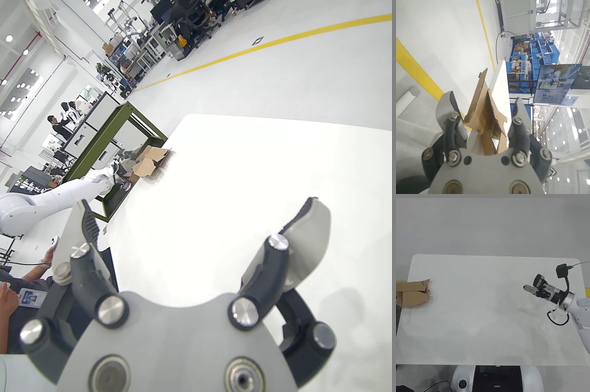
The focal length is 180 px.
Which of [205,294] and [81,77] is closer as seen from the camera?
[205,294]

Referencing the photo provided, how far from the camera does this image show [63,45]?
15.379 ft

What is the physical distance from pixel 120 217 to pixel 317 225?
0.717m

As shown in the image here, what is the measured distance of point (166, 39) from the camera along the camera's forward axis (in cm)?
284.7

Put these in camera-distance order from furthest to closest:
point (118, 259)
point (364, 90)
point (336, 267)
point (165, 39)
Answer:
point (165, 39)
point (364, 90)
point (118, 259)
point (336, 267)

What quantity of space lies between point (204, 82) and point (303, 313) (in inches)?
109.28

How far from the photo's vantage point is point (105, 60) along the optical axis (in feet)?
14.640

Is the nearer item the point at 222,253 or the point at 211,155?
the point at 222,253

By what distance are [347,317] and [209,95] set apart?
233.6 cm

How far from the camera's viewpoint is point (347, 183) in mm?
258

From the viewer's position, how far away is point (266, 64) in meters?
1.636

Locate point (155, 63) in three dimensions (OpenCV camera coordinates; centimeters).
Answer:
(-112.2, -360.1, 443.0)

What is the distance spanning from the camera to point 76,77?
5224 mm

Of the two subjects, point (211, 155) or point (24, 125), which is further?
point (24, 125)

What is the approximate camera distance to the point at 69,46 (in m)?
4.714

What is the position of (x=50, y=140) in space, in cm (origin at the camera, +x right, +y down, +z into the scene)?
(-478.0, -180.7, 525.0)

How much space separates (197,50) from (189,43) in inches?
10.09

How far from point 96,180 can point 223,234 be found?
0.542 meters

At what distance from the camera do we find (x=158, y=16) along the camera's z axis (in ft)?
8.476

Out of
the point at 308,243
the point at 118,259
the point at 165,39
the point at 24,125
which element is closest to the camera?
the point at 308,243

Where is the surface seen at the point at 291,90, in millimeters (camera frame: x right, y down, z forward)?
(722, -799, 1280)

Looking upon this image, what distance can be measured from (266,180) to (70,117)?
5.147 m

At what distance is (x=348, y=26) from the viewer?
1.186 m
